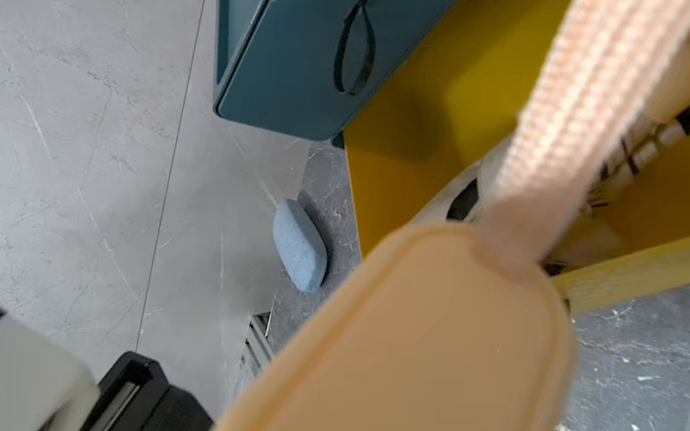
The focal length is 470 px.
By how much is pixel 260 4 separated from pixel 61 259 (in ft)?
1.905

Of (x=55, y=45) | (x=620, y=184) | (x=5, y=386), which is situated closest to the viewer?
(x=5, y=386)

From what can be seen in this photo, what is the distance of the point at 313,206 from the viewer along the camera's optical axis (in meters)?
0.658

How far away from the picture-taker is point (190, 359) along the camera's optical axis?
2.510ft

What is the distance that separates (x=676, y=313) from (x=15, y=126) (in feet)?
2.276

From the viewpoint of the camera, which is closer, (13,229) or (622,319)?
(622,319)

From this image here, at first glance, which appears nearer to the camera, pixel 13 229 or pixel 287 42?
pixel 287 42

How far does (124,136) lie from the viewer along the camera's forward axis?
64.4cm

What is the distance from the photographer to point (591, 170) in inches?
3.17

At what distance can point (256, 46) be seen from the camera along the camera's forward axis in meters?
0.225

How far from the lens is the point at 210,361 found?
78.2cm

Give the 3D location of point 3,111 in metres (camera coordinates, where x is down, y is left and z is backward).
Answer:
(-0.119, 0.420, -0.578)

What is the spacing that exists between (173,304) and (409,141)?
1.767ft

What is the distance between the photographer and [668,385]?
251mm

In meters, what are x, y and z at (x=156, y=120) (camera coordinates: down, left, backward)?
(-0.123, 0.263, -0.657)

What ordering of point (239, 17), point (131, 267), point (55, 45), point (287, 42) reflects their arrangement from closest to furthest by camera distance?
point (287, 42), point (239, 17), point (55, 45), point (131, 267)

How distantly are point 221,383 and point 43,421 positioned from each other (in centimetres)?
76.1

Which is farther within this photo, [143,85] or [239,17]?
[143,85]

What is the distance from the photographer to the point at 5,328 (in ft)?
0.315

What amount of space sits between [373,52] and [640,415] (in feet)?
0.767

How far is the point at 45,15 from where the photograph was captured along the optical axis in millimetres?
574

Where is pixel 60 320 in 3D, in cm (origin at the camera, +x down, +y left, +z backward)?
(13.9, 40.1, -66.3)

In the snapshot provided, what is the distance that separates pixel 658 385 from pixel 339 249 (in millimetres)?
371
